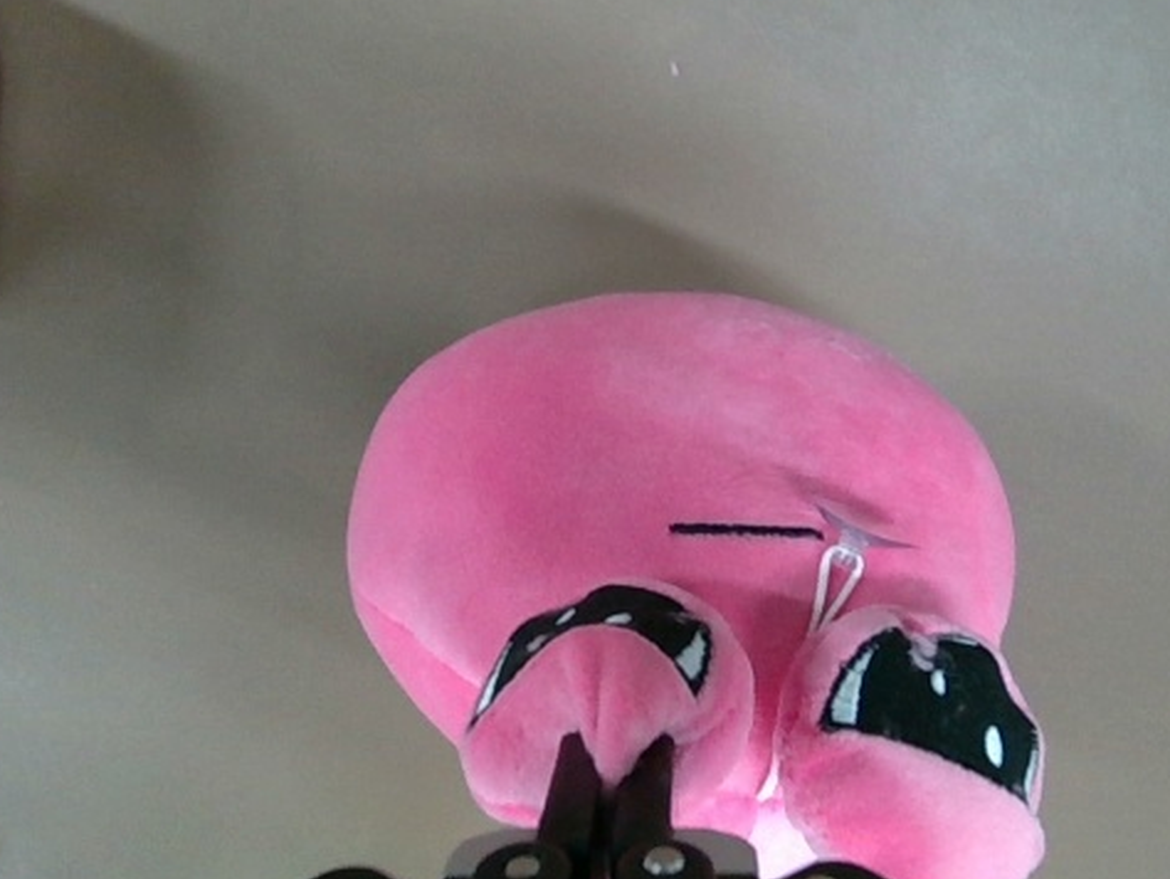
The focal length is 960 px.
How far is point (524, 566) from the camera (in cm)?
20.3
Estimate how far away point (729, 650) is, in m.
0.172
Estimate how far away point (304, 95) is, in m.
0.440
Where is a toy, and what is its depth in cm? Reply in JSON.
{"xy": [692, 519], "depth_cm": 20.6}
